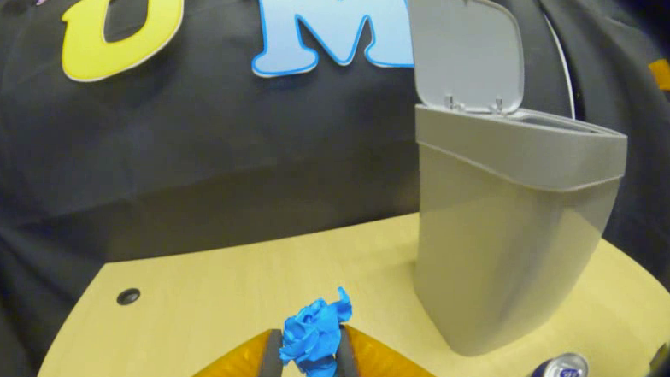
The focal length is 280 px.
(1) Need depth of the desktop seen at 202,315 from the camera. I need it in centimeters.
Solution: 34.7 centimetres
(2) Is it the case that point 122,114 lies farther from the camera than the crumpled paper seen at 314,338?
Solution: Yes
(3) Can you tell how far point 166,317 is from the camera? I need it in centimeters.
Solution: 33.5 centimetres
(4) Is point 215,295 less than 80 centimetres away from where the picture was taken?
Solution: Yes
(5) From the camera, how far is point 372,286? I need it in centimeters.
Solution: 40.3 centimetres
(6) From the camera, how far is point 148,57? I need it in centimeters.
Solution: 38.1 centimetres
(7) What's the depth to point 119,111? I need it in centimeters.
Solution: 40.1 centimetres
